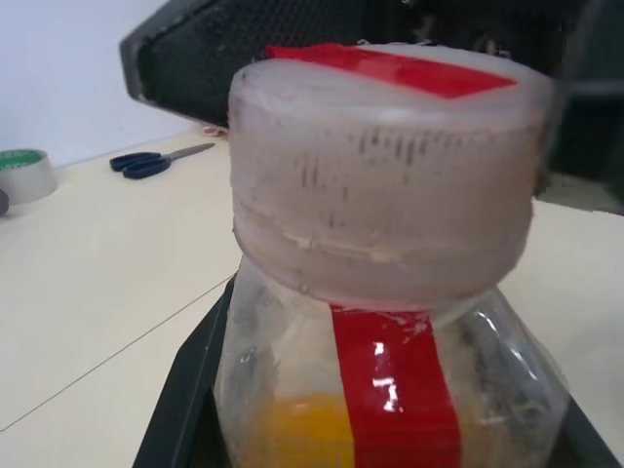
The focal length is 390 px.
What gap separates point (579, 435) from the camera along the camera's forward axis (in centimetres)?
6.0

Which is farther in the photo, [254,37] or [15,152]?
[15,152]

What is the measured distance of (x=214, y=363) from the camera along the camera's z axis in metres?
0.066

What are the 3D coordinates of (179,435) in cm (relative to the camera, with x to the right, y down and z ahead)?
(-1.9, 2.9, 5.6)

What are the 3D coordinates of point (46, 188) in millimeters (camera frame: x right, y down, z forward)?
(-376, -71, 534)

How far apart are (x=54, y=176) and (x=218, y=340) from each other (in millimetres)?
599

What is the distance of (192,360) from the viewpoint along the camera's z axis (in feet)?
0.218

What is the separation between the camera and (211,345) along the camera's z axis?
6.8 cm

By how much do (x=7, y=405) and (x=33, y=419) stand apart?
2.8 centimetres

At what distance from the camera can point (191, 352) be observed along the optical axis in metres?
0.068

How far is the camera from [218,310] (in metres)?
0.075

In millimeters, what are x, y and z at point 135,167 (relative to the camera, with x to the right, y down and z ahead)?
(-272, -109, 583)

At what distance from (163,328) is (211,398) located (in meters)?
0.270

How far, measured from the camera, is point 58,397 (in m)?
0.252

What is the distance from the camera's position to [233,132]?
6.1 cm

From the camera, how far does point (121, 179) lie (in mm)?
566

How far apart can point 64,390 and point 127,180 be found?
0.374 m

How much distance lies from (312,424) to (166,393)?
0.081 ft

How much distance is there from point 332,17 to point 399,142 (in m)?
0.037
